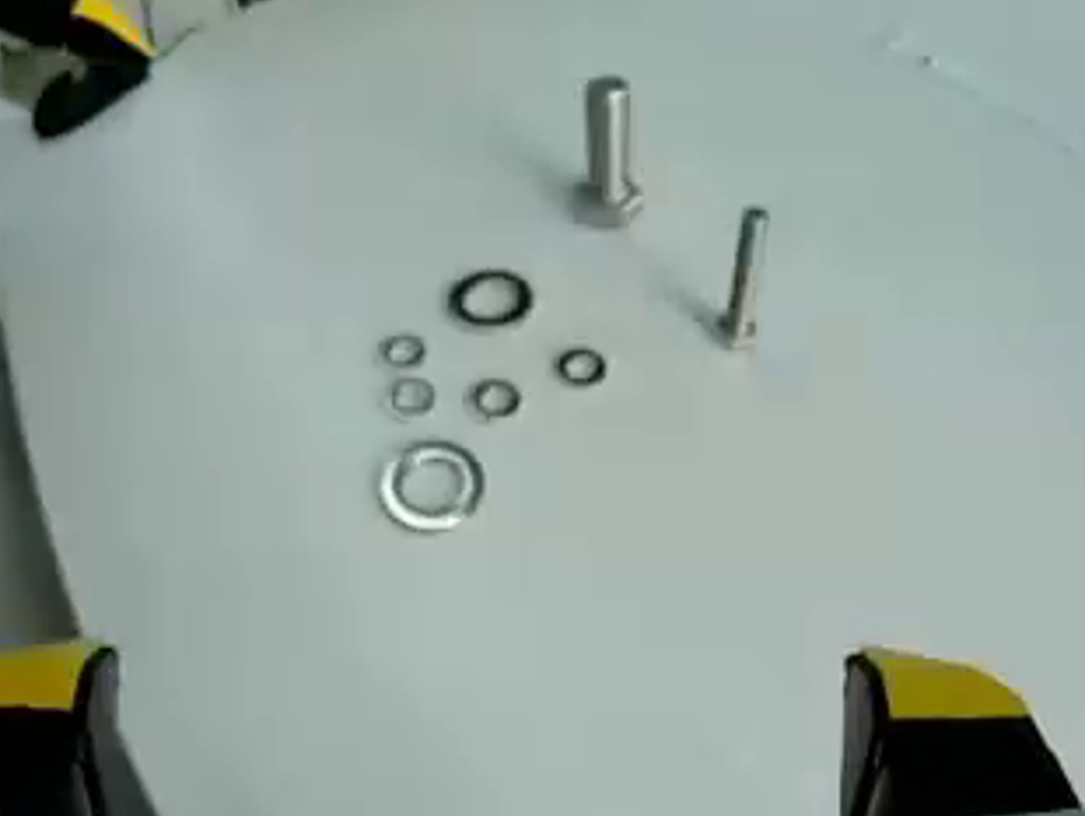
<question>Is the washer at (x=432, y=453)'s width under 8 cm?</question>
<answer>yes</answer>
